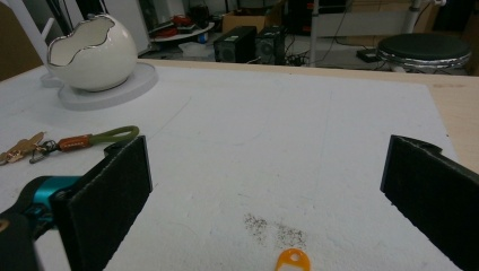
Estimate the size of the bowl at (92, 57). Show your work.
Real span: about 12.3 cm
Edge pixels: (61, 79), (129, 34)
Span in the image = sqrt((129 - 61)^2 + (79 - 34)^2) = 82 px
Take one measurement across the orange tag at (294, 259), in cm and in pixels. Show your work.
Real span: about 2.1 cm
Edge pixels: (278, 259), (308, 259)
Span in the image = 308 - 278 = 30 px
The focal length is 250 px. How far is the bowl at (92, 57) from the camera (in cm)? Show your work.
Depth = focal length * real span / span in the image = 250 * 12.3 / 82 = 37.5 cm
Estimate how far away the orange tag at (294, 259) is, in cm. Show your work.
Depth = focal length * real span / span in the image = 250 * 2.1 / 30 = 17.5 cm
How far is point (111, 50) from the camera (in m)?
0.361
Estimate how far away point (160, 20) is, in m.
2.775
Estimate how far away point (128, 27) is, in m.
2.194
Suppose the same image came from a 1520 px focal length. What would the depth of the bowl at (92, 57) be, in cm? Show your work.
Depth = focal length * real span / span in the image = 1520 * 12.3 / 82 = 228.0 cm
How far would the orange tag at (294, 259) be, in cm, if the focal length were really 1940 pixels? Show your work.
Depth = focal length * real span / span in the image = 1940 * 2.1 / 30 = 135.8 cm
